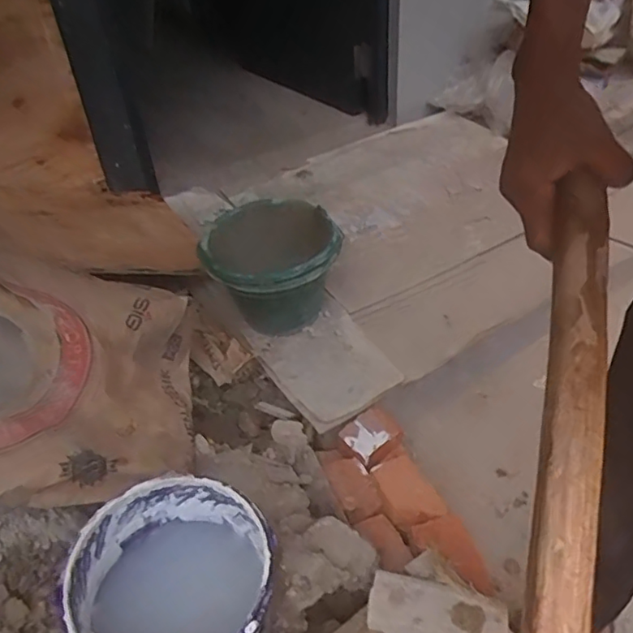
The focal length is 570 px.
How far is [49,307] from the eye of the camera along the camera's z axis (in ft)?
2.630

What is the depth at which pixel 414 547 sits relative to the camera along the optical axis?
0.875m

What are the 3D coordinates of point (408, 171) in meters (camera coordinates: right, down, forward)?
(0.267, -0.420, 1.655)

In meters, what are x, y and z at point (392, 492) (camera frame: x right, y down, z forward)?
(0.125, 0.288, 0.936)

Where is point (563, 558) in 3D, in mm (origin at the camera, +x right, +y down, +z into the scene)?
(145, 142, 334)

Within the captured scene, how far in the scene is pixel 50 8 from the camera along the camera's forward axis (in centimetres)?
106.8

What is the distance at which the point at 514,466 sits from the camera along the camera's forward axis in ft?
3.672

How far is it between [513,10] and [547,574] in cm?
171.6

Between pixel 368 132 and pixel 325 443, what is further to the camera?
pixel 368 132

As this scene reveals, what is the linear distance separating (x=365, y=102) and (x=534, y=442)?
3.986 feet

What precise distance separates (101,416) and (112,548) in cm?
22.5

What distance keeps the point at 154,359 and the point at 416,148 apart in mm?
1184

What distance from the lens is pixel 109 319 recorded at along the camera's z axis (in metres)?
0.847

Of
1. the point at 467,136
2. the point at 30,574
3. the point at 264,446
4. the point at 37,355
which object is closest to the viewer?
the point at 30,574

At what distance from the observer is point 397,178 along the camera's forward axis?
1634 mm

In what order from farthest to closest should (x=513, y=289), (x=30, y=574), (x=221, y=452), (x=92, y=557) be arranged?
(x=513, y=289) > (x=221, y=452) > (x=30, y=574) > (x=92, y=557)

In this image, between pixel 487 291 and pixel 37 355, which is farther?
pixel 487 291

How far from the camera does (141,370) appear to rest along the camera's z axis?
83.4 cm

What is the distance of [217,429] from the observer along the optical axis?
3.120 feet

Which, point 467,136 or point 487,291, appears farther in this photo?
point 467,136

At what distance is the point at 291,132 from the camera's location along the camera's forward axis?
5.646ft

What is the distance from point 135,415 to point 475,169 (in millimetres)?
1229

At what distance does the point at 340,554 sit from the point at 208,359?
44.6 cm
